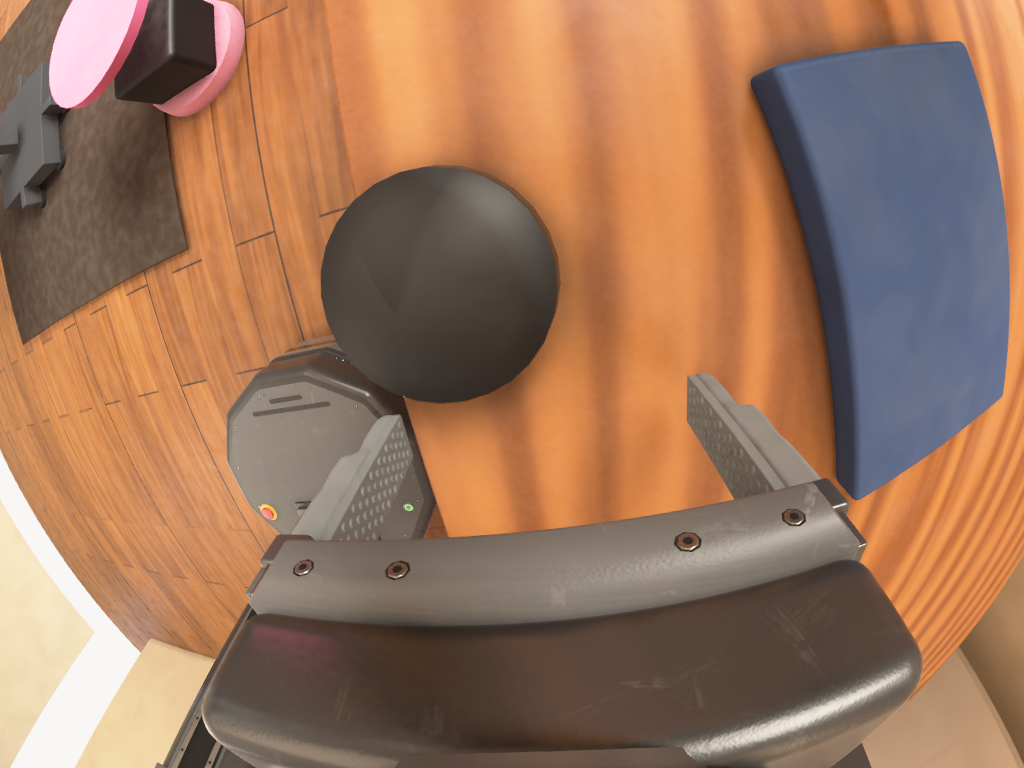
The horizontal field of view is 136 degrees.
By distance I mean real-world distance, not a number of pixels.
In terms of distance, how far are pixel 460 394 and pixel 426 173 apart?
7.9 centimetres

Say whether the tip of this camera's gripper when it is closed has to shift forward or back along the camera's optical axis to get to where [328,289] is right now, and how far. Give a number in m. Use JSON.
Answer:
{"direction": "back", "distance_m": 0.020}

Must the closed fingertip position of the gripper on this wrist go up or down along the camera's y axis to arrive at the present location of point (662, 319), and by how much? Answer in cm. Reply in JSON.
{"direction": "up", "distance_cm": 4.0}

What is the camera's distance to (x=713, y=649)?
4.5 cm

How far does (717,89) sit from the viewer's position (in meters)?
0.13

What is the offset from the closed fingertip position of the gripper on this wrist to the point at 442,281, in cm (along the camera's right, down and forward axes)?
(-3.5, -4.6, -2.7)

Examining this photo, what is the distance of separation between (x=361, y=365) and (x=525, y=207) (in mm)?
82

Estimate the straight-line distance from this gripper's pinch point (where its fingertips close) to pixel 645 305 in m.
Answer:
0.06

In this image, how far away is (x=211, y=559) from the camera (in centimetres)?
138.7

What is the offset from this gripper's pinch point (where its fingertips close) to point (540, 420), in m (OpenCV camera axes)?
(0.000, 0.003, 0.030)

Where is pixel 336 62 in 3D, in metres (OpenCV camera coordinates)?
(-0.072, -0.131, 0.132)

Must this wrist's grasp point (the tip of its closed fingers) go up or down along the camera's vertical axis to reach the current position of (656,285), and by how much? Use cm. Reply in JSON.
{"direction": "up", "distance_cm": 5.3}

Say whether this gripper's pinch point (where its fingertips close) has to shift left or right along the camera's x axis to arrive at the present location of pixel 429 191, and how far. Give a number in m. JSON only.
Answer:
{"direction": "left", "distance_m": 0.039}

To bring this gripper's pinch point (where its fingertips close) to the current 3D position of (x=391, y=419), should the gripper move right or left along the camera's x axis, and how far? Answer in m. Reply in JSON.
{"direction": "left", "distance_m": 0.059}

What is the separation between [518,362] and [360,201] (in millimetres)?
79

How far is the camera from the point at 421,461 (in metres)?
0.81

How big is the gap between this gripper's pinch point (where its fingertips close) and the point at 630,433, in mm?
53

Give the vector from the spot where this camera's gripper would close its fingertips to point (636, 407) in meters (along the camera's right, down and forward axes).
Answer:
(0.043, -0.003, 0.025)

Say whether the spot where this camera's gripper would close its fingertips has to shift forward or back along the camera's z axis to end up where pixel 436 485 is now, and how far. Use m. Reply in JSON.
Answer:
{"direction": "forward", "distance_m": 0.047}

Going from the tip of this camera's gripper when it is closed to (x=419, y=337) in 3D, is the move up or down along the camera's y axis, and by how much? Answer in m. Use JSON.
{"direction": "up", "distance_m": 0.029}
